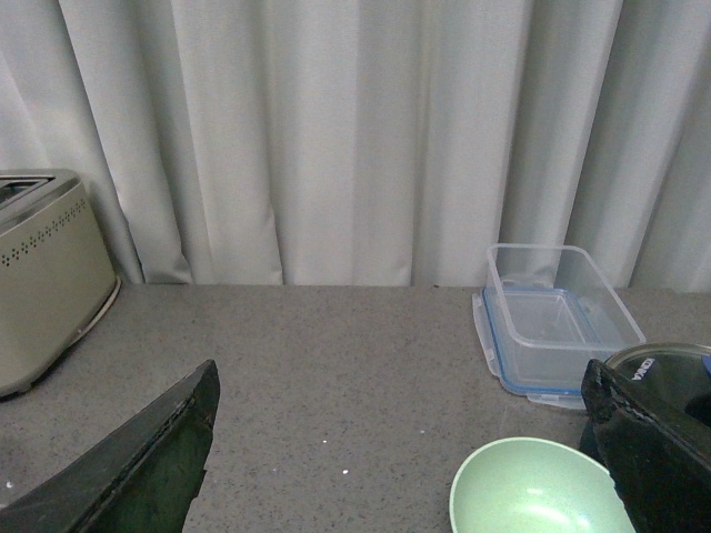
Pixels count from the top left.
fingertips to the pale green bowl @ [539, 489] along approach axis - 14 cm.
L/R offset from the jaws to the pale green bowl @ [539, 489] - Right 14 cm.
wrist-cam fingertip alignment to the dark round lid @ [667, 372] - Right 25 cm; down 19 cm.
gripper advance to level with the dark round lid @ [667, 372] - 20 cm.
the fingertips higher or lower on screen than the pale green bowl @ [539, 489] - Higher.
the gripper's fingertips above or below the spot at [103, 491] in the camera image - Above.
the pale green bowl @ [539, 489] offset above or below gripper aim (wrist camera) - Down 26 cm.
